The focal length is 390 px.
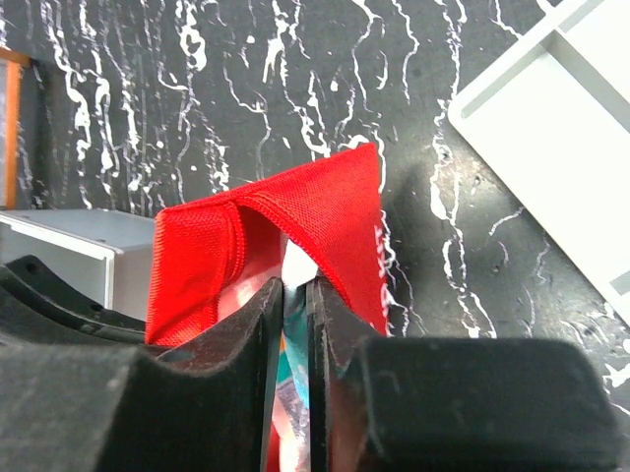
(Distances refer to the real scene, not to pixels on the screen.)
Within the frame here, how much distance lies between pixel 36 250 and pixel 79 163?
0.155 metres

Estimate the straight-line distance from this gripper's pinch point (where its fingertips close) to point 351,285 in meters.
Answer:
0.024

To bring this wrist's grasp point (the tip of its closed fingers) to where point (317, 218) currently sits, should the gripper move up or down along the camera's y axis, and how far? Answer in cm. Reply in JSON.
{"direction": "up", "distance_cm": 2.5}

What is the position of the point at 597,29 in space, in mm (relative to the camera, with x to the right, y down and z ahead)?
(169, -126, 231)

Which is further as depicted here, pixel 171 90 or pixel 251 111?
pixel 171 90

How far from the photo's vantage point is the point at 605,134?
233 mm

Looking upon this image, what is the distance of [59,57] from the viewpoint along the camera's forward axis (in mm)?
432

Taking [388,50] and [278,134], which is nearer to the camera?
[388,50]

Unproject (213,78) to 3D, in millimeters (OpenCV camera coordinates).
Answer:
(-93, -146, 349)

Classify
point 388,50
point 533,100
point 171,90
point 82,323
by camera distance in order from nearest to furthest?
point 82,323 → point 533,100 → point 388,50 → point 171,90

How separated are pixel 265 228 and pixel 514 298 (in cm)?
19.7

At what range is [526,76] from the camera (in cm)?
24.7

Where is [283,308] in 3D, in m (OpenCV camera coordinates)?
(-0.012, 0.025, 0.142)

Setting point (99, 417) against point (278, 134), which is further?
point (278, 134)

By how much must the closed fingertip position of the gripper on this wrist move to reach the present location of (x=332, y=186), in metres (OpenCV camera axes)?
(0.015, -0.039, 0.015)

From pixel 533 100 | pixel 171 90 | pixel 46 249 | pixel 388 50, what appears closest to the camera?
pixel 533 100

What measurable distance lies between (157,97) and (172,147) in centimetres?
5.2

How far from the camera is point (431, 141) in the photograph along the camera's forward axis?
277mm

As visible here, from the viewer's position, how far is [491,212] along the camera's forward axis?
0.265 meters

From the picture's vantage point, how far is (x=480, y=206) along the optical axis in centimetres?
26.8

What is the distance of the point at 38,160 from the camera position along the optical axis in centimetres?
46.6

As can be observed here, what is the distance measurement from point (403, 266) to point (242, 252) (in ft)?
0.577

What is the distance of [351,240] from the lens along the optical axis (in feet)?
0.526

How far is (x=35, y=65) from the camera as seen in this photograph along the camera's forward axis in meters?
0.451

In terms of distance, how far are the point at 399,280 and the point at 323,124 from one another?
137 millimetres

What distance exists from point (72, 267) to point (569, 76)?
1.208 ft

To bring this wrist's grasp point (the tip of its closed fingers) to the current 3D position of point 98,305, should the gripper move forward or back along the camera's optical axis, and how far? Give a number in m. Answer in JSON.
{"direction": "forward", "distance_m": 0.029}
